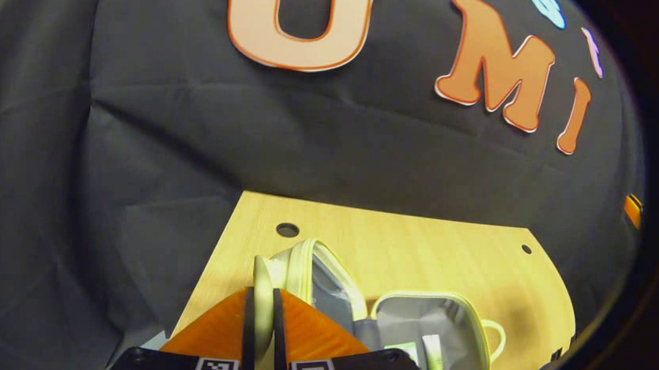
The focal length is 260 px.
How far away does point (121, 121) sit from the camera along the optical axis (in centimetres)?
45.7

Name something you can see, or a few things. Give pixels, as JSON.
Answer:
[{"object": "wooden table", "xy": [432, 250]}, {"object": "handle", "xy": [497, 341]}]

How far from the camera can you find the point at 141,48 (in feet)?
1.207

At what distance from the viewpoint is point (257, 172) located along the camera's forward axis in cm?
63.4

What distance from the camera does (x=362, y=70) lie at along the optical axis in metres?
0.474

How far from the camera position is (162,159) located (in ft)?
1.820

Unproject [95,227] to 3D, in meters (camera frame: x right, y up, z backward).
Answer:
(-0.658, -0.148, -0.483)

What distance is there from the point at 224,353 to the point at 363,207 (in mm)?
687

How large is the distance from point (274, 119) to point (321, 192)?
26.5cm

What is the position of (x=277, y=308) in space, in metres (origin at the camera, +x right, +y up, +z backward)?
(-0.023, -0.074, -0.116)

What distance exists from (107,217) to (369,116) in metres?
0.777

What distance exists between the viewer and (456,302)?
0.409 meters

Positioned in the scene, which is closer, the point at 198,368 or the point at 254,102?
the point at 198,368

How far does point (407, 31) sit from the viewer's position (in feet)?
1.369

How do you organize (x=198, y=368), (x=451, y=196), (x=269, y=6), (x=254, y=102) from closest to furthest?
(x=198, y=368) → (x=269, y=6) → (x=254, y=102) → (x=451, y=196)

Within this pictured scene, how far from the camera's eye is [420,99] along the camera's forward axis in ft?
1.704

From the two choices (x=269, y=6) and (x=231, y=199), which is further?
(x=231, y=199)

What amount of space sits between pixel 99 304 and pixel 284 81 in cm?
93.1
